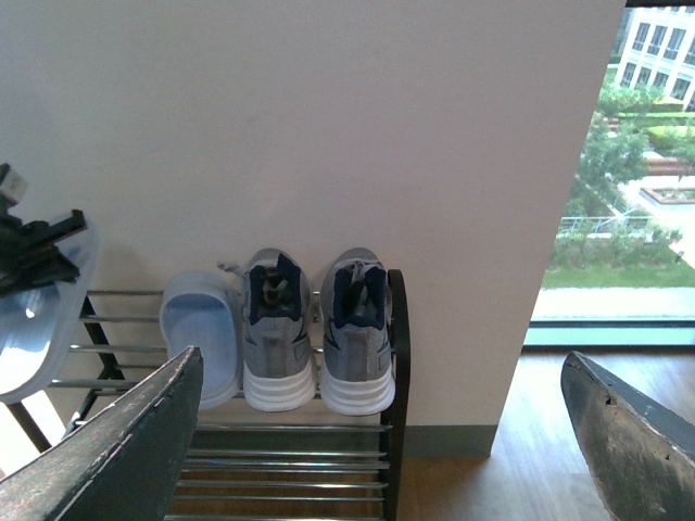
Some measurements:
### The surface at 617,432 — depth, in centimetres?
roughly 8.0 cm

### How far does the camera sit from the surface at 128,462, in centimetres?
roughly 7.0 cm

### is the surface at 516,449 more distant from the lens than the surface at 332,18
Answer yes or no.
yes

### Please report the distance between the lens and the surface at 652,414. Give it in centimetres.
roughly 7.6 cm

### Is the camera more than 20 cm away from the surface at 189,393? Answer yes or no.
no

### The surface at 241,25 is how far from the camera, in centimetres?
roughly 50.5 cm

